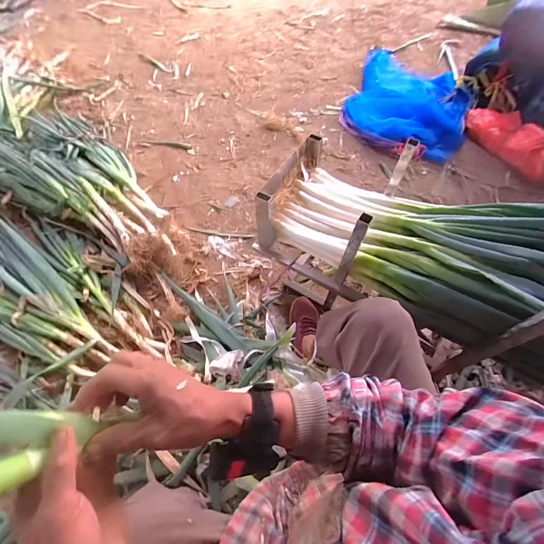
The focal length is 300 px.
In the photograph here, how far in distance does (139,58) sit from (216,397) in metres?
1.856

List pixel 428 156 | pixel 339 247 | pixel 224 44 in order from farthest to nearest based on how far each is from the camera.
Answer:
pixel 224 44, pixel 428 156, pixel 339 247

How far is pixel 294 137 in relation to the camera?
49.38 inches

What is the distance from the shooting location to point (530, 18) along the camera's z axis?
97.9cm

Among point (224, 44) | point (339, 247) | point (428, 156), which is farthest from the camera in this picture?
point (224, 44)

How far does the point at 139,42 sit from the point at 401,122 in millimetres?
1454

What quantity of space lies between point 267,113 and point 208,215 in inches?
22.73

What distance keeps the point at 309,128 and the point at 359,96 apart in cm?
25.1

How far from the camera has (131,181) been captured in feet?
3.578

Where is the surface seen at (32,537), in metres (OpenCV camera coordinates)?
(-0.166, 0.184, 0.202)

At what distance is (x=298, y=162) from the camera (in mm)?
809

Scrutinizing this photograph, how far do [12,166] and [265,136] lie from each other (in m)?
0.902

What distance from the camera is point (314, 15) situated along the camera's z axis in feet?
5.506

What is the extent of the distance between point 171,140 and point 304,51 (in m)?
0.839

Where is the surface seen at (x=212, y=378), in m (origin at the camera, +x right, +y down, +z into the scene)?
(-0.147, 0.263, 0.732)

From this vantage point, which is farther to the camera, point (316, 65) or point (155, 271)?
point (316, 65)

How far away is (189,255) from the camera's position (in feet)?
3.230

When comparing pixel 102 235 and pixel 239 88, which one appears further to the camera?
pixel 239 88

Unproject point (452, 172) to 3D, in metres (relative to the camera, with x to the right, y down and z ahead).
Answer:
(0.617, -0.337, 1.028)

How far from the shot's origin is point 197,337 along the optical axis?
2.708 feet

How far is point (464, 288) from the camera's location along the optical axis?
564 mm

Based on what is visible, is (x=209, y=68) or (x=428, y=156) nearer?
(x=428, y=156)

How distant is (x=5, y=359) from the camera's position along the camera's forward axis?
2.673 feet
